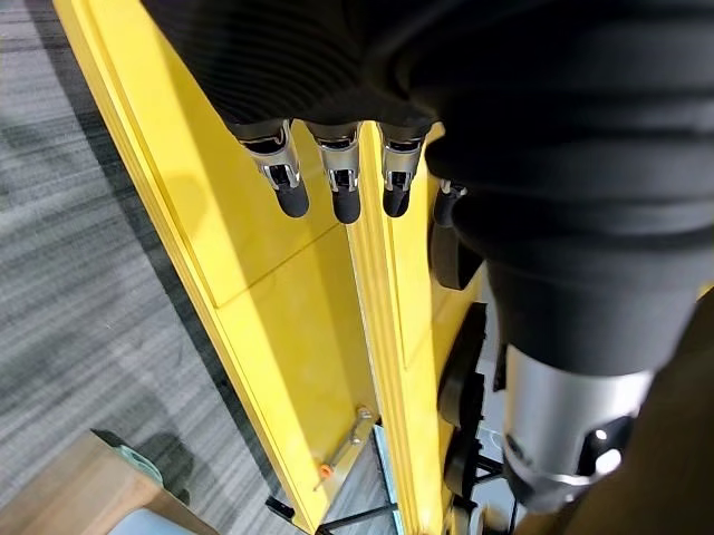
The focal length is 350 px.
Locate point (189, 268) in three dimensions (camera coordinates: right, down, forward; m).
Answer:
(-0.246, -0.027, 0.490)

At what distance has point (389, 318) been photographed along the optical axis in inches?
12.61

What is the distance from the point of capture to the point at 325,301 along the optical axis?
2.637ft

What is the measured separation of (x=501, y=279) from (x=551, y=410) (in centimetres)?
2.8

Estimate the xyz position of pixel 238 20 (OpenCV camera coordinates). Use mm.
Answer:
(-24, -50, 66)

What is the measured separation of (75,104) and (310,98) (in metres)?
0.622

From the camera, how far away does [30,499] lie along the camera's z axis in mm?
500

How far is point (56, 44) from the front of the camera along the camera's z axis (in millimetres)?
471

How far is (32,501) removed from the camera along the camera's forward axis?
0.499m

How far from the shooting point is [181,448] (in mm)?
749

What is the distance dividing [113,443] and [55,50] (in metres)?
0.622

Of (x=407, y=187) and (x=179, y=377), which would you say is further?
(x=179, y=377)

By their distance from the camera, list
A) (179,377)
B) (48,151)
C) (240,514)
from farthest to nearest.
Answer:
(240,514), (179,377), (48,151)

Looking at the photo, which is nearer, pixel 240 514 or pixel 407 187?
pixel 407 187

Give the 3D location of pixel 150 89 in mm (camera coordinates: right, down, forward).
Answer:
(-251, -232, 410)

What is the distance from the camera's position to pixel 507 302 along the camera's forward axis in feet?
0.212

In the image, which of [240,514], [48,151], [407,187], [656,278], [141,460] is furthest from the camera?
[240,514]

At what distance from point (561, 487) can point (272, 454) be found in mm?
777

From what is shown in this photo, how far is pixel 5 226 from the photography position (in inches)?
18.13

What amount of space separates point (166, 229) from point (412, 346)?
13.85 inches

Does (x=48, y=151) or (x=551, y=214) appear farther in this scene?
(x=48, y=151)

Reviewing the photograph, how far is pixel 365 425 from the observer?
3.399ft

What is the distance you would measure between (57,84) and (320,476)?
94.3 centimetres
